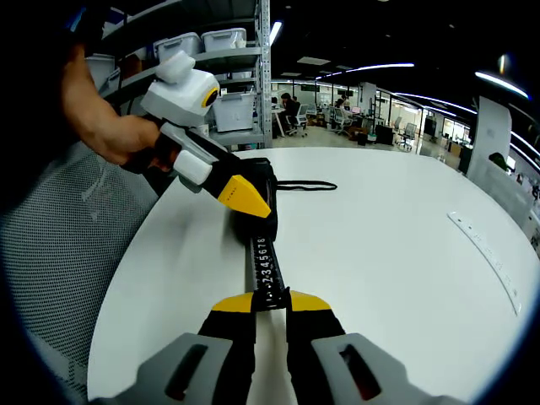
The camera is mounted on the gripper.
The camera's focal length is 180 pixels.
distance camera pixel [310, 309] About 0.080 meters
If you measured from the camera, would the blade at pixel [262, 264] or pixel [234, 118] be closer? The blade at pixel [262, 264]
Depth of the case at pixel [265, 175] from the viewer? About 0.191 meters
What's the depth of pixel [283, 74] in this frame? About 4.879 meters
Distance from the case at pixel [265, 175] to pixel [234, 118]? About 1.033 meters
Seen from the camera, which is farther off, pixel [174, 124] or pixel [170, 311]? Pixel [174, 124]
